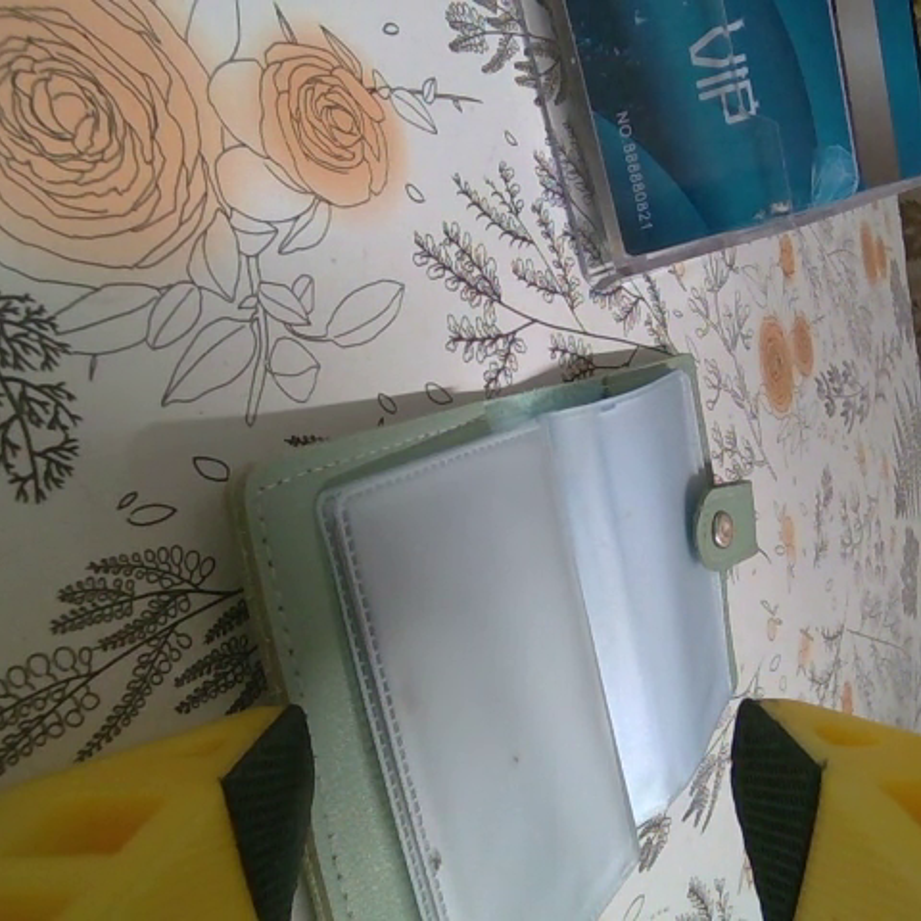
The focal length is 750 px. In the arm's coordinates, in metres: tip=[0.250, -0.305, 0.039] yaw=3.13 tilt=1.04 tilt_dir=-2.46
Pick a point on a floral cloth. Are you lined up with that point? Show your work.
Floral cloth: pixel (202, 238)
Going straight down, the gripper lands at: (386, 713)
Offset right in the image ≈ -0.026 m
Offset up in the image ≈ 0.067 m
Image right, in the arm's axes = (cos(yaw), sin(yaw)) = (cos(3.13), sin(3.13)) = (-1.000, 0.012)
Image up, in the arm's axes = (-sin(yaw), cos(yaw)) = (-0.012, -1.000)
Move = offset right × image right + offset up × image up = -0.026 × (-1.000, 0.012) + 0.067 × (-0.012, -1.000) = (0.025, -0.067) m
New position = tip + move = (0.250, -0.305) + (0.025, -0.067) = (0.275, -0.372) m
Distance to move = √(0.025² + (-0.067)²) = 0.072 m
Lined up (within 0.02 m)? 0.072 ≥ 0.02, so no
